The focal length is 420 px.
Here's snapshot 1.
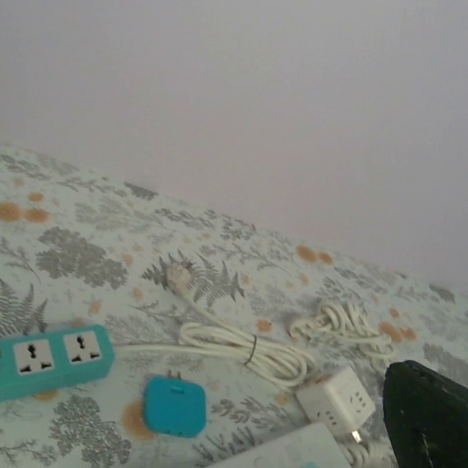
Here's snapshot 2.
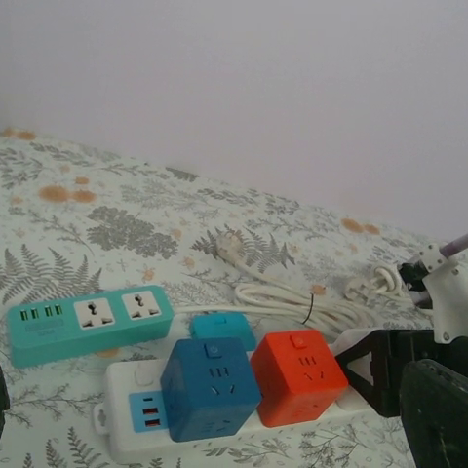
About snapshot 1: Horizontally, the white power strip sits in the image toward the right.
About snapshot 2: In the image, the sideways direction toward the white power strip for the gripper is left.
